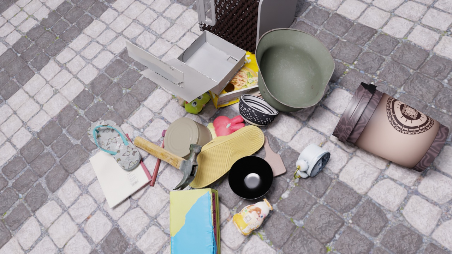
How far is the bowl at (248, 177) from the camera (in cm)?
90.6
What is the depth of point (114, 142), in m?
1.026
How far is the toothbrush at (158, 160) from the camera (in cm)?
102.3
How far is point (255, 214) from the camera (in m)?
0.825
